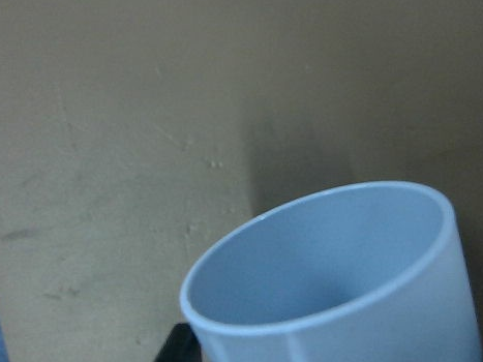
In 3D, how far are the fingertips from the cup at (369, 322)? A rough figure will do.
Around 5cm.
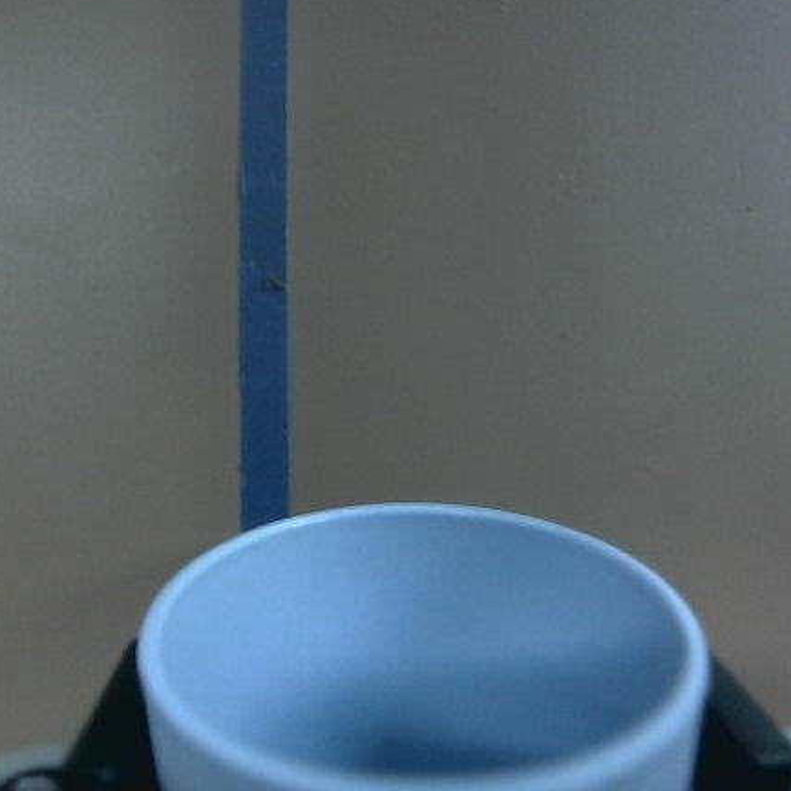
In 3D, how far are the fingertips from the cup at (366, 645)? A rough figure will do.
Around 2cm.
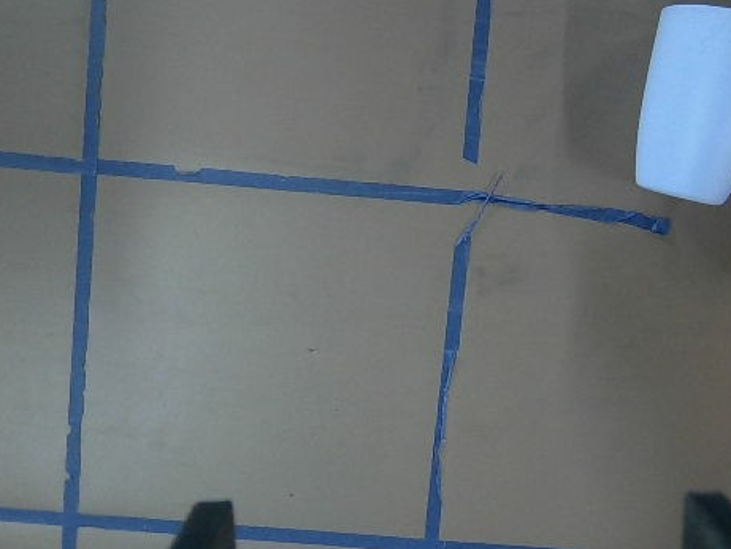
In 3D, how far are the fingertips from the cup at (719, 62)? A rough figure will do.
Around 34cm.
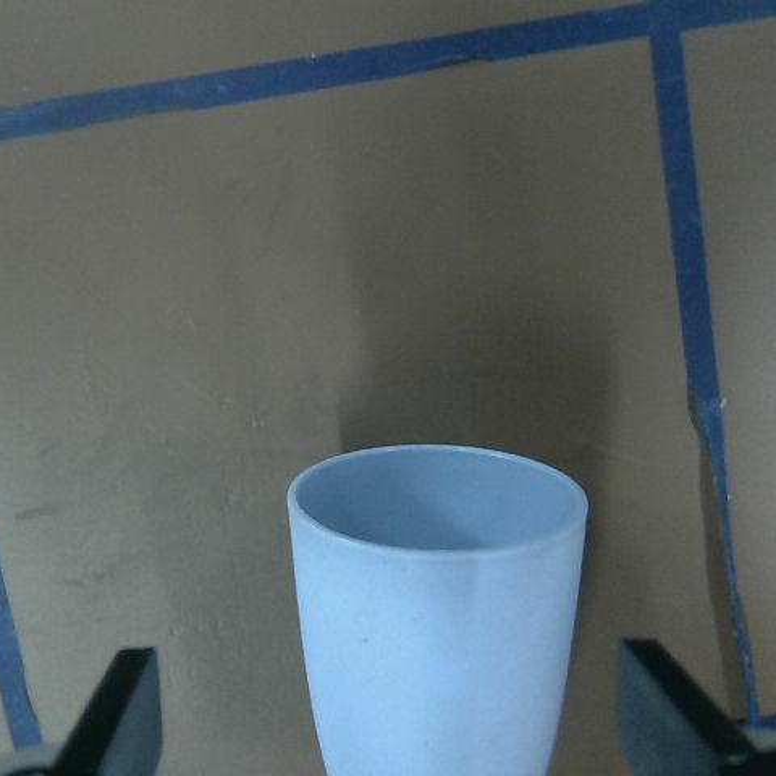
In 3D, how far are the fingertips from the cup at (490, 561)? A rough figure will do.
Around 3cm.
